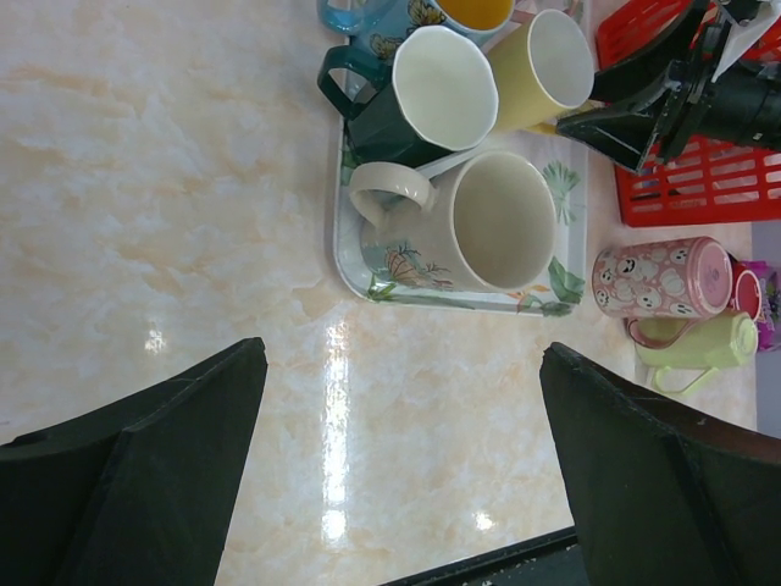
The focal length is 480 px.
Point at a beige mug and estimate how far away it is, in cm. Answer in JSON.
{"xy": [476, 228], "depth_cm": 38.0}
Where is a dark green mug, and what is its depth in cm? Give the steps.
Location: (427, 106)
Edge pixels: (342, 114), (492, 80)
Size in pixels = sqrt((492 - 342)^2 + (114 - 80)^2) = 154 px
Real size: about 11.2 cm
Depth = focal length * real size / size in pixels = 480 * 11.2 / 154 = 34.9 cm
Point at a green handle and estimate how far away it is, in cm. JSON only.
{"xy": [339, 57], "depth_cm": 29.7}
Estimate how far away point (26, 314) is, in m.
0.288
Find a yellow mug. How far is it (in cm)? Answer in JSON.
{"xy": [725, 341], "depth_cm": 52.5}
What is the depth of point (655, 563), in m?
0.081
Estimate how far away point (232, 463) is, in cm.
12.3
